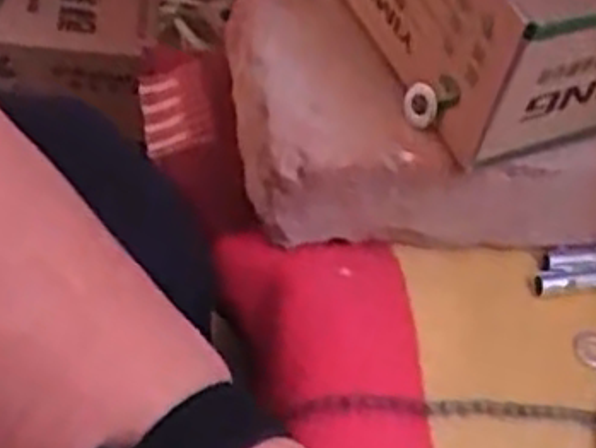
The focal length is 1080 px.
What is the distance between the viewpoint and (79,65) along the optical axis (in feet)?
2.235

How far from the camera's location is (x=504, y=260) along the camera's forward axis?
45.5 centimetres

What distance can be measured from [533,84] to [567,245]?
106 millimetres

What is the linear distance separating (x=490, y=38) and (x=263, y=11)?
0.399ft

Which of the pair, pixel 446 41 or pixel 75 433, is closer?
pixel 75 433

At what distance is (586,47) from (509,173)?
6.5 centimetres

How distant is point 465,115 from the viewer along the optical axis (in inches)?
15.61

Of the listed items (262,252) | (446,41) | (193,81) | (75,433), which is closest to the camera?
(75,433)

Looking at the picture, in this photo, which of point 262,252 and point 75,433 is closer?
point 75,433

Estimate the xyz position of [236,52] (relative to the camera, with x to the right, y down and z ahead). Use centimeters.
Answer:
(-2.5, -7.2, 46.1)

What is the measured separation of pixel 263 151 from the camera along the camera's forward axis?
0.422m

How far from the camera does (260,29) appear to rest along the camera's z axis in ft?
1.475

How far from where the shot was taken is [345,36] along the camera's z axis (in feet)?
1.464

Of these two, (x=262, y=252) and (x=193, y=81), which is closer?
(x=262, y=252)

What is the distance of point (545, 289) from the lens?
1.470 ft

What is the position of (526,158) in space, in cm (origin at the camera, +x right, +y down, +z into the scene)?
(8.9, -2.6, 41.4)

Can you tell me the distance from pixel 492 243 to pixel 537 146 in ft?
0.193

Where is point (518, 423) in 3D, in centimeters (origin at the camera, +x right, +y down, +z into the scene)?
(8.2, 7.5, 39.8)

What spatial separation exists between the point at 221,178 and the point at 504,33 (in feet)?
0.519

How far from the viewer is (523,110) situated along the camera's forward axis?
0.386 meters

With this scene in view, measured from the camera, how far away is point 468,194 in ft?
1.390

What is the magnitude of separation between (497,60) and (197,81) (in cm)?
19.0

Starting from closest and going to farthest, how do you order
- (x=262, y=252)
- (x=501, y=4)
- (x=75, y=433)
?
(x=75, y=433)
(x=501, y=4)
(x=262, y=252)
